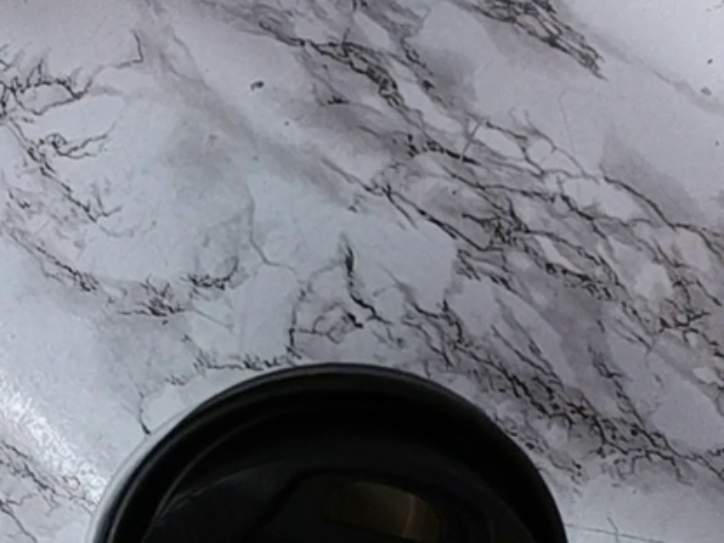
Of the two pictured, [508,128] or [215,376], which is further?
[508,128]

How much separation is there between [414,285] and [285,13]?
0.124m

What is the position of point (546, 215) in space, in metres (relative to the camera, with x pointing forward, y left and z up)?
(0.225, -0.071, 0.022)

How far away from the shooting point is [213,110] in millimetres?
225

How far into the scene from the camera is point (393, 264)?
219mm

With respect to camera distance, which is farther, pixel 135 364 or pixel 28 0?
pixel 28 0

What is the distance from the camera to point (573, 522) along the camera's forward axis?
0.679 ft

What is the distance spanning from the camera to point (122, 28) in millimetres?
229

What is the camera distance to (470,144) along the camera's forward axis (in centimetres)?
22.8

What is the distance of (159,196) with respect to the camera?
21.8 centimetres

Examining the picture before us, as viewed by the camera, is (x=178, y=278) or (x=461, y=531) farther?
(x=178, y=278)

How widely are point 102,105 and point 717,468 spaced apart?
295mm

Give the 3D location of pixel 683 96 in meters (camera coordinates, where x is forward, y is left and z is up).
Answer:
(0.239, -0.145, 0.081)

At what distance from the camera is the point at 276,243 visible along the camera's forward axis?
21.7 centimetres

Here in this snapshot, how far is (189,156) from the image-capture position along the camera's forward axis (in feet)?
0.725

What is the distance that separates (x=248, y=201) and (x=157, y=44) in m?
0.081

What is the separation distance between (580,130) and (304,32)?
11.8 cm

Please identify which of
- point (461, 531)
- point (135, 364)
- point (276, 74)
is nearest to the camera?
point (461, 531)

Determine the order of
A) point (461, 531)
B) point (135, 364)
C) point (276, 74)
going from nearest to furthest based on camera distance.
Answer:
1. point (461, 531)
2. point (135, 364)
3. point (276, 74)

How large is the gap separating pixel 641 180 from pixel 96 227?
218mm

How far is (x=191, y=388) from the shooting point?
0.680 feet

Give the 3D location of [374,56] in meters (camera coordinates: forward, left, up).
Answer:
(0.232, -0.006, 0.086)

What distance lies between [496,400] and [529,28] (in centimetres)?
15.5
